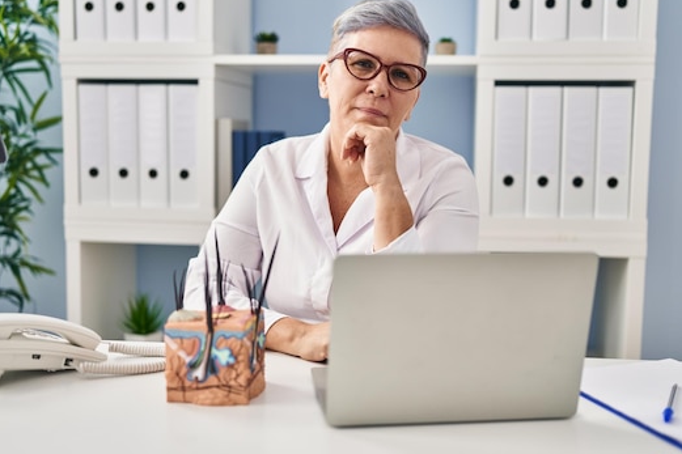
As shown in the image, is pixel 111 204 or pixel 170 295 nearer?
pixel 111 204

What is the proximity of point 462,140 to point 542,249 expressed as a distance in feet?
1.71

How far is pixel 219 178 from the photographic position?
223 centimetres

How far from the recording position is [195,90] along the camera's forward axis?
2.17 m

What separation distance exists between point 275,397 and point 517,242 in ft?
4.07

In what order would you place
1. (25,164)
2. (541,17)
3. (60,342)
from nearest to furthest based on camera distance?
(60,342) < (541,17) < (25,164)

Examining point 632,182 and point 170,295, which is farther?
point 170,295

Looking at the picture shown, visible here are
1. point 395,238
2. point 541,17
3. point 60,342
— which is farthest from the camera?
point 541,17

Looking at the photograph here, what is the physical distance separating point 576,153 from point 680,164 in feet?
1.74

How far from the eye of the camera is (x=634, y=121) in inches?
80.7

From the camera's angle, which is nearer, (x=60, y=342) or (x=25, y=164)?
(x=60, y=342)

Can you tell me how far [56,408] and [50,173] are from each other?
6.10 feet

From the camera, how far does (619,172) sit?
2.07 m

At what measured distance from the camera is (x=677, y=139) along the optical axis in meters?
2.38

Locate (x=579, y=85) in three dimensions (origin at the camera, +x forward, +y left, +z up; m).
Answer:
(2.17, -0.68, 0.40)

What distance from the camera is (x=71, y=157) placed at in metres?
2.24

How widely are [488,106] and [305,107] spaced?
69cm

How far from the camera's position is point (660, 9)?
7.64 feet

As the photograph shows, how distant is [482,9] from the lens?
6.72ft

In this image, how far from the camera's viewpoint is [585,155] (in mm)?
2066

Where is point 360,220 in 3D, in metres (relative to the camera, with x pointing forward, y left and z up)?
(1.58, -0.04, 0.01)

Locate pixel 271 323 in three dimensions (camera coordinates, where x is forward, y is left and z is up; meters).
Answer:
(1.29, 0.12, -0.16)

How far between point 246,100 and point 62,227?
810 millimetres
